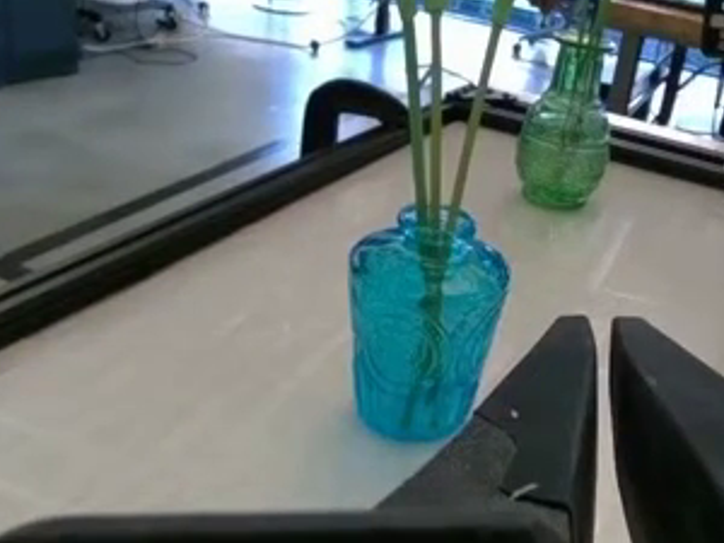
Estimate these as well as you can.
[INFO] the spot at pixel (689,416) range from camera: 7 cm
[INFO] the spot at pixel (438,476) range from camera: 7 cm
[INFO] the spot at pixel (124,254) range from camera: 47 cm
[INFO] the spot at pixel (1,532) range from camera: 31 cm
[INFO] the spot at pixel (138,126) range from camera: 313 cm
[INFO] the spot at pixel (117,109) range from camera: 327 cm
